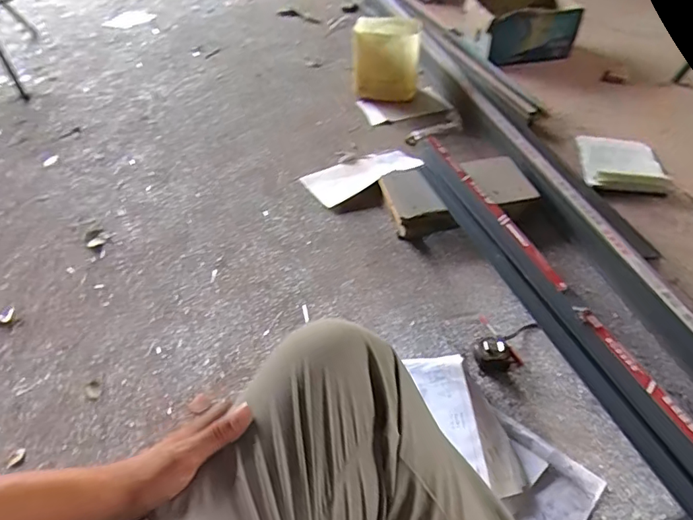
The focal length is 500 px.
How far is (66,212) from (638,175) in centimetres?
153.6

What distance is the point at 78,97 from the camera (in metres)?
1.940

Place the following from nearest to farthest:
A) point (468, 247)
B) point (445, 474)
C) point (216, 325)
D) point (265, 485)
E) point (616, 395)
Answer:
point (265, 485), point (445, 474), point (616, 395), point (216, 325), point (468, 247)

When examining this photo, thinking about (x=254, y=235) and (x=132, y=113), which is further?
(x=132, y=113)

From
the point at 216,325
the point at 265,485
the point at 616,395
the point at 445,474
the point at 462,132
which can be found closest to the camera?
the point at 265,485

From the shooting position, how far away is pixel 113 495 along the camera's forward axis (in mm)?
398

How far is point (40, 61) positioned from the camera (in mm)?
1981

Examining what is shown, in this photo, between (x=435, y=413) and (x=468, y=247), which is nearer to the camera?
(x=435, y=413)

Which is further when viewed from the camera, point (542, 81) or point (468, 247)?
point (542, 81)

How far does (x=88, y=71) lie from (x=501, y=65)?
1.701m

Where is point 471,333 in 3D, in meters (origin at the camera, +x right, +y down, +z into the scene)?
(0.257, 0.151, 1.031)

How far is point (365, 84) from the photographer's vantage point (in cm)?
169.5

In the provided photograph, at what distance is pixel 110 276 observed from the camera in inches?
47.19

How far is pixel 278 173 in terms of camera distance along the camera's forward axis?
1.490m

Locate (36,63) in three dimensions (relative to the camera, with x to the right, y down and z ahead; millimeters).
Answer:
(-1218, -774, 1974)

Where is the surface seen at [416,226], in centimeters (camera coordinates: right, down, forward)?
(17.1, -8.3, 123.1)

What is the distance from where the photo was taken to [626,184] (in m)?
1.329

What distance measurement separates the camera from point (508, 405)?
91.4 cm

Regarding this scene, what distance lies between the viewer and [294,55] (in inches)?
87.91

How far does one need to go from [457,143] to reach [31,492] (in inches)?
55.24

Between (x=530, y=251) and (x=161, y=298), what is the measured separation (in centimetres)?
80.6

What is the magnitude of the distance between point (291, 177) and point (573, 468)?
1026 mm

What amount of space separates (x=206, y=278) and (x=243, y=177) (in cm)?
43.4
